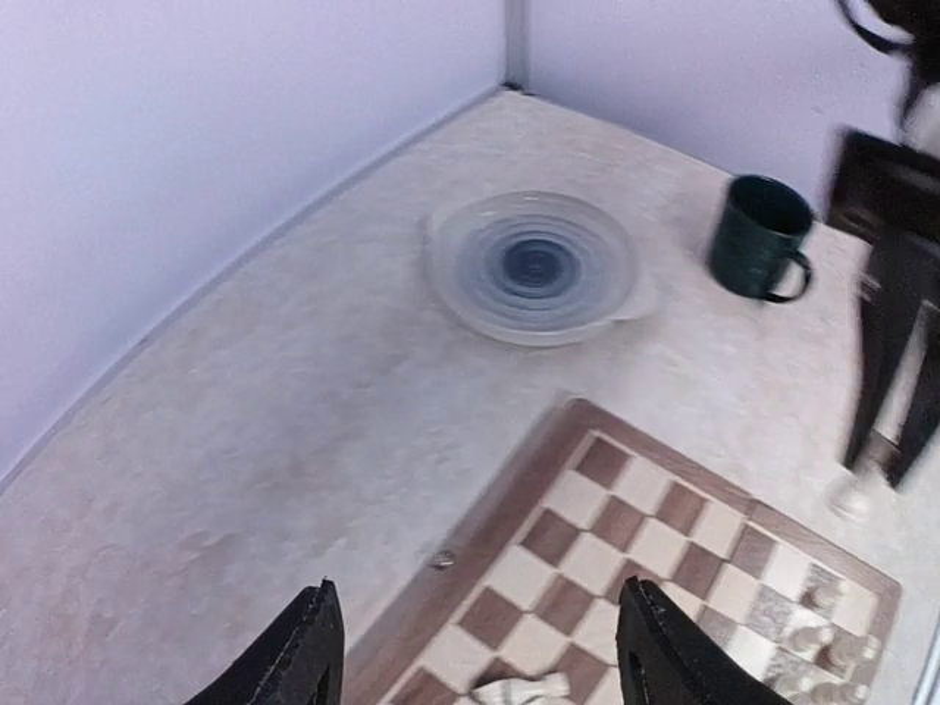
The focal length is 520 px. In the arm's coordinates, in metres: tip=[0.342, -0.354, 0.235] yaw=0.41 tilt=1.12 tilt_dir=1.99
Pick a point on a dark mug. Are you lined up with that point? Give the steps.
Dark mug: pixel (771, 238)
Spot straight below the gripper: (489, 666)
Gap right in the picture ~ 0.245 m
Gap up in the picture ~ 0.284 m
Picture right, in the arm's axes = (cos(yaw), sin(yaw)) = (cos(0.41), sin(0.41)) = (0.917, 0.399)
Picture up, in the arm's axes = (-sin(yaw), cos(yaw)) = (-0.399, 0.917)
Move = gap right * picture right + gap up * picture up = 0.245 * (0.917, 0.399) + 0.284 * (-0.399, 0.917) = (0.111, 0.358) m
Target = tip + move = (0.342, -0.354) + (0.111, 0.358) = (0.453, 0.004) m
Distance to move = sqrt(0.111**2 + 0.358**2) = 0.375 m
Lined up (within 0.02 m)? 0.375 >= 0.02, so no
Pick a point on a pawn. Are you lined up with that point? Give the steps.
Pawn: pixel (811, 638)
Spot straight below the gripper: (489, 666)
Gap right in the picture ~ 0.202 m
Gap up in the picture ~ -0.012 m, after correcting for the viewing angle (in raw pixels, the point is above the landing spot)
Picture right, in the arm's axes = (cos(yaw), sin(yaw)) = (cos(0.41), sin(0.41)) = (0.917, 0.399)
Picture up, in the arm's axes = (-sin(yaw), cos(yaw)) = (-0.399, 0.917)
Move = gap right * picture right + gap up * picture up = 0.202 * (0.917, 0.399) + (-0.012) * (-0.399, 0.917) = (0.190, 0.070) m
Target = tip + move = (0.342, -0.354) + (0.190, 0.070) = (0.532, -0.284) m
Distance to move = sqrt(0.190**2 + 0.070**2) = 0.202 m
Lined up (within 0.02 m)? 0.202 >= 0.02, so no
